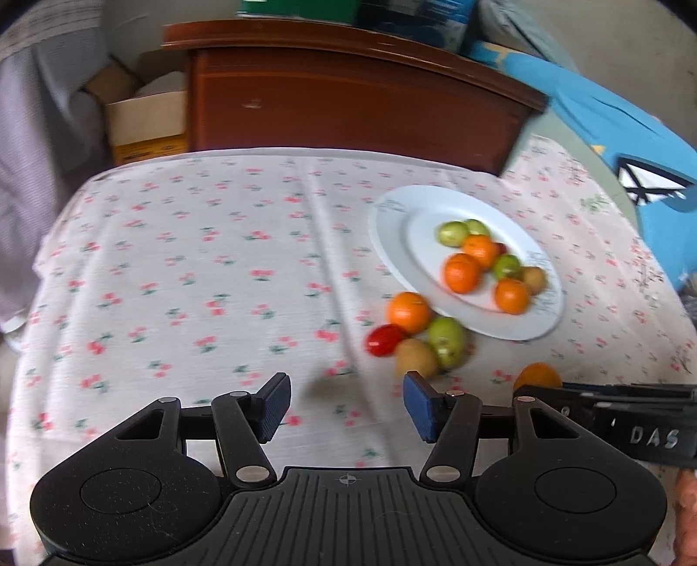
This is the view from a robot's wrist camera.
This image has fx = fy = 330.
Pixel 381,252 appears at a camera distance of two hundred fifty-five millimetres.
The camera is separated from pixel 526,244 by three hundred twenty-six millimetres.
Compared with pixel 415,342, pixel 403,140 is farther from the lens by one hundred eighty-two millimetres.
